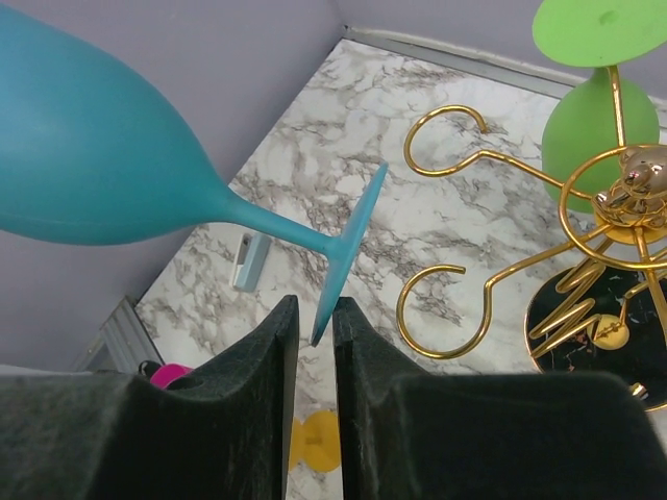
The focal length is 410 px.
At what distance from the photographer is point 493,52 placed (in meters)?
0.63

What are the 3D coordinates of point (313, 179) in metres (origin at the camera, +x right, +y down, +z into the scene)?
(-0.039, -0.128, 0.726)

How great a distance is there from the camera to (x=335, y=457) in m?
0.52

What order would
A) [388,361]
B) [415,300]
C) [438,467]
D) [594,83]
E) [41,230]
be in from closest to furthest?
[438,467] < [388,361] < [41,230] < [594,83] < [415,300]

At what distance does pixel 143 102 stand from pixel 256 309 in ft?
1.83

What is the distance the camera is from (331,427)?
53.5 cm

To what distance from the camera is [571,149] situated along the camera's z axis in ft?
0.97

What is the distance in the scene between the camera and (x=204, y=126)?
2.618 ft

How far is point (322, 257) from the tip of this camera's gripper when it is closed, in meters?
0.50

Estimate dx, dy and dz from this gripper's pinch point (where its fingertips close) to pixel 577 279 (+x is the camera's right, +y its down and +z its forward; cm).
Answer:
(15.0, -0.2, 9.1)

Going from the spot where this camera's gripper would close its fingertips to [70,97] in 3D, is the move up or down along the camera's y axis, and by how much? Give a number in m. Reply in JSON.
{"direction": "up", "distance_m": 0.068}

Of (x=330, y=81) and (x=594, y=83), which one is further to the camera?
(x=330, y=81)

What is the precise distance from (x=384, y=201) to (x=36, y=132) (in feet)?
1.75

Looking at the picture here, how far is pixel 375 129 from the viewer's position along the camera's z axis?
69.6 centimetres

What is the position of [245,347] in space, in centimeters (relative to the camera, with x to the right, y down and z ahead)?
(-2.1, 2.2, 9.5)

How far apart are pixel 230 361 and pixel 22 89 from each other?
0.11 m

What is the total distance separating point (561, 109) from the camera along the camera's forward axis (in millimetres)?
298

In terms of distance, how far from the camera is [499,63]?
0.63 meters

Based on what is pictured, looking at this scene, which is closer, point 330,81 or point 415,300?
point 415,300

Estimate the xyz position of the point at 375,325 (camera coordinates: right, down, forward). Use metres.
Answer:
(0.055, 0.101, 0.562)

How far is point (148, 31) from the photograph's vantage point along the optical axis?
661 millimetres

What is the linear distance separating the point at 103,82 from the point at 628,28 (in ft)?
0.83

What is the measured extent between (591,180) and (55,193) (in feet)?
1.09

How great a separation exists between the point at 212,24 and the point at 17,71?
69.2cm

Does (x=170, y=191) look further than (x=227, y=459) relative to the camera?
Yes

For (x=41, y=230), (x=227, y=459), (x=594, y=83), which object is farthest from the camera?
(x=594, y=83)

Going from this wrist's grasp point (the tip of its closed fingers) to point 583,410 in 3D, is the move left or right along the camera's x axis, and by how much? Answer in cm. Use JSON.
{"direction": "right", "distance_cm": 2.7}
